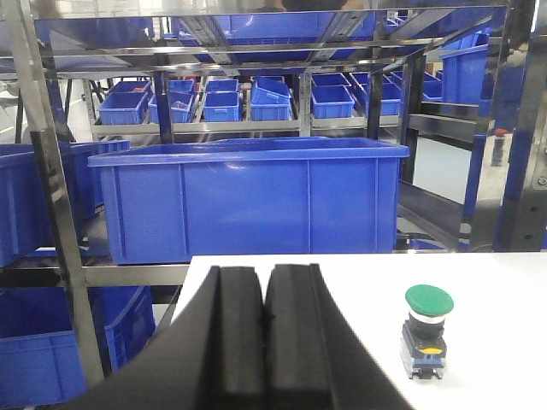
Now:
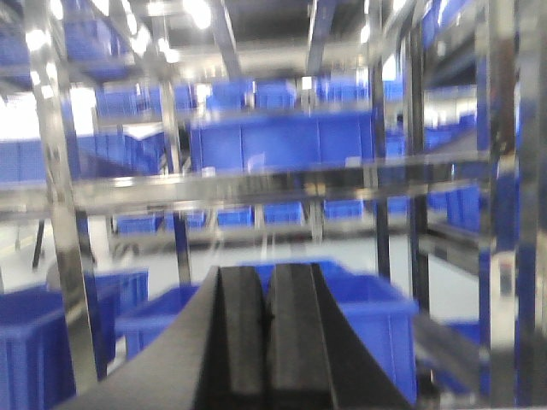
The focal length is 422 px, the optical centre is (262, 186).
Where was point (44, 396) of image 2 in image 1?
[17, 231]
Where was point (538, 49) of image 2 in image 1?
out of view
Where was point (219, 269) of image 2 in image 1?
on the gripper
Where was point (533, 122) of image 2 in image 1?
out of view
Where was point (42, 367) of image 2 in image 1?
[12, 201]
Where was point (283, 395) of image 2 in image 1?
on the gripper
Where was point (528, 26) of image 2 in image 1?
out of view
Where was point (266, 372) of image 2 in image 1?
on the gripper
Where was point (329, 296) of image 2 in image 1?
on the gripper
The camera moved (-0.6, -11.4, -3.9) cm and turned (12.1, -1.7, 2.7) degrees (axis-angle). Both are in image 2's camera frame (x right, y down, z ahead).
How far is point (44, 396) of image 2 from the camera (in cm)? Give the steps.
In image 1: (17, 231)
Lens distortion: small
With the camera's turn undone = (17, 231) rotated by (-12.1, 1.7, -2.7) degrees = (27, 335)
Disparity in y = 335 - 396 = -61 px
Pixels from centre = 335 - 186 = 149 px
Depth = (focal length × move down - pixels from centre × move ahead) / disparity = (422 × (-11.4) - 149 × (-3.9)) / (-61) = (-4810.8 - (-581.1)) / (-61) = -4229.7 / (-61) = 69.3 cm
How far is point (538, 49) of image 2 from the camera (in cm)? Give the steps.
In image 1: out of view, so can't triangulate
Depth ≈ 59.7 cm
